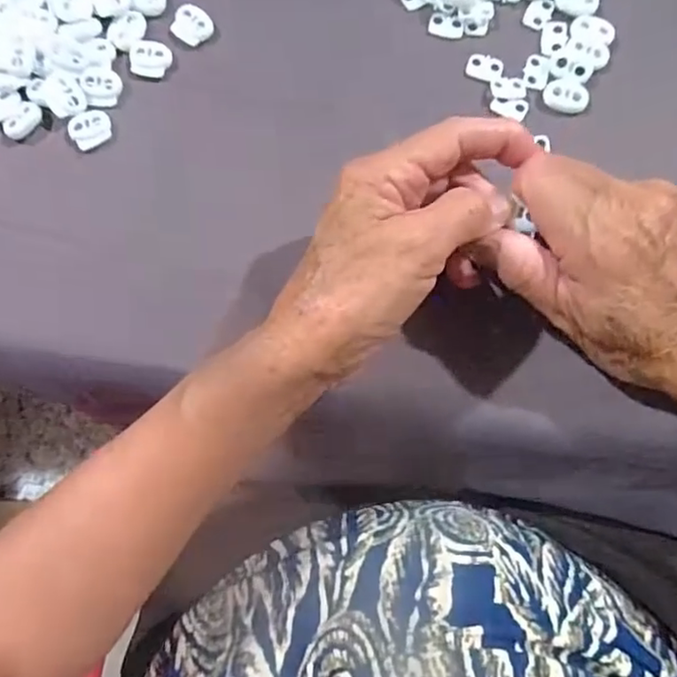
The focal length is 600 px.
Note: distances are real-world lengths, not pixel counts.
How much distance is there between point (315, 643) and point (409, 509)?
101mm

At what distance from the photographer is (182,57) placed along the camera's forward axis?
0.32 meters

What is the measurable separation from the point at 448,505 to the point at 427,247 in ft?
0.61

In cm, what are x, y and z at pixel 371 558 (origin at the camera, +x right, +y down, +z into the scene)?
(1.7, 11.2, 30.5)

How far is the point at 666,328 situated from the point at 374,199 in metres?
0.13

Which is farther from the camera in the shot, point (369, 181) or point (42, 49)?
point (42, 49)

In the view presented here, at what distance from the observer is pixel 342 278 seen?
0.22m

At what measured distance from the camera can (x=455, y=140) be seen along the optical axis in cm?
24.1

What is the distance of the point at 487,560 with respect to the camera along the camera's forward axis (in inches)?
11.57

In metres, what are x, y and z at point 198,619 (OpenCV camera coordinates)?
(-0.076, 0.153, 0.325)

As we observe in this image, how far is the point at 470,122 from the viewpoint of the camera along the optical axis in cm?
24.1

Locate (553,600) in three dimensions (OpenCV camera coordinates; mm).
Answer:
(101, 123, 281)

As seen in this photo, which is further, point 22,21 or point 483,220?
point 22,21

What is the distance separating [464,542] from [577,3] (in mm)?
287

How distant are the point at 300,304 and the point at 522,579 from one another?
0.582ft

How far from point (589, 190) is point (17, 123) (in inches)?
11.32

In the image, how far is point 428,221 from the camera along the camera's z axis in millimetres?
220

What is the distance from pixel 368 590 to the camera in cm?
28.8

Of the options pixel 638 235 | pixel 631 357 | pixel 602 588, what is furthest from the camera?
pixel 602 588

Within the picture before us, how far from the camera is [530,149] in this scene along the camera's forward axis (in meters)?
0.25

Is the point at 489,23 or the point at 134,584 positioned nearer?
the point at 134,584

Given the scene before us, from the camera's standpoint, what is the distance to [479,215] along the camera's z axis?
23.4 centimetres

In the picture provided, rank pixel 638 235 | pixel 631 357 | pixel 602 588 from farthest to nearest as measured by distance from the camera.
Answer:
pixel 602 588 > pixel 631 357 > pixel 638 235
